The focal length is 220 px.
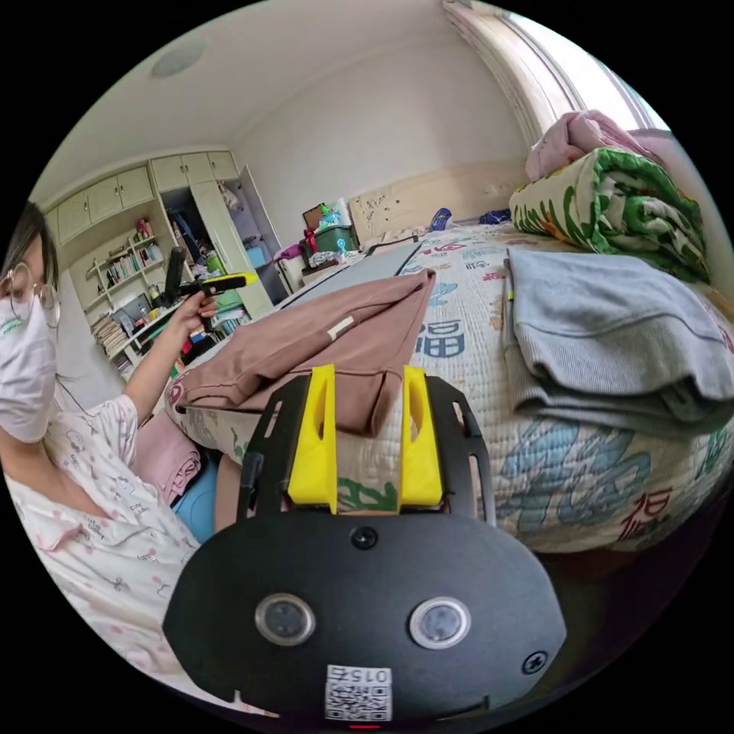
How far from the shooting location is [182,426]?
486 mm

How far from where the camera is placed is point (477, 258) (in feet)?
1.766

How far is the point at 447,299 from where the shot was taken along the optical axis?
1.217 ft

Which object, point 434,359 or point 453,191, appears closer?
point 434,359

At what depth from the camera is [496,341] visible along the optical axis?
227 mm

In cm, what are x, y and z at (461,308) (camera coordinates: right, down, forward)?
(15.6, -10.6, 32.2)

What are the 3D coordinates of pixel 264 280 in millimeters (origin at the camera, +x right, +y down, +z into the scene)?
(-1633, -1497, 3094)

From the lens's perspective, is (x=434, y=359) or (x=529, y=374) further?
(x=434, y=359)

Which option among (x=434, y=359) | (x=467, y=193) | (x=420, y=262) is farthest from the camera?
(x=467, y=193)

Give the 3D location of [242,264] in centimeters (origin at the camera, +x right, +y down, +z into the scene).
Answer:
(-170.6, -151.3, 251.3)

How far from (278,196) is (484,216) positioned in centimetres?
265.1

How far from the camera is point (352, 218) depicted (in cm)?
220.8

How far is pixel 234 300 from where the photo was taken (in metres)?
2.511

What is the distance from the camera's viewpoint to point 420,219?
1936 mm

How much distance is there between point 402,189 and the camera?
1839 millimetres

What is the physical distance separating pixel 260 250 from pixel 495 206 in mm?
3223

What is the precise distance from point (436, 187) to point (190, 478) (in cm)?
288.0

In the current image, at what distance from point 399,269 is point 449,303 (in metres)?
0.418

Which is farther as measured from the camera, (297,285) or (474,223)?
(297,285)

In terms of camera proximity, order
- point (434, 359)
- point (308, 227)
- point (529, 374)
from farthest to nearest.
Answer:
1. point (308, 227)
2. point (434, 359)
3. point (529, 374)

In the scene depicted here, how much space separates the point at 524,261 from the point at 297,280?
2718mm

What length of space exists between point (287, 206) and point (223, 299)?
1546 mm

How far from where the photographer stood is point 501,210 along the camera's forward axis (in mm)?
1413
